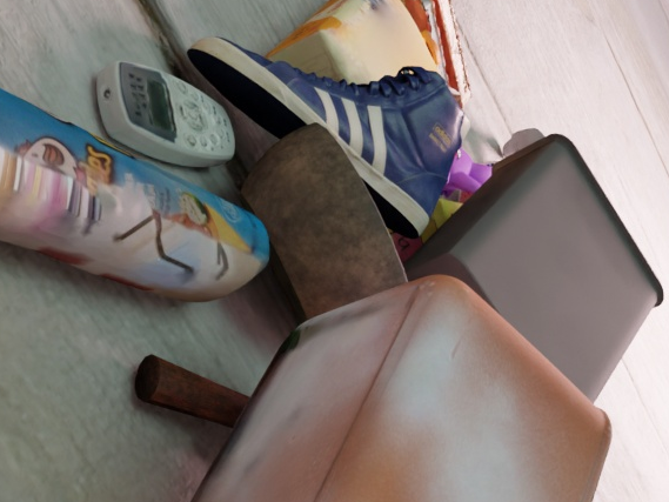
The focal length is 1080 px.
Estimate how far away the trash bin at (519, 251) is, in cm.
93.3
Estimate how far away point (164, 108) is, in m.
0.735
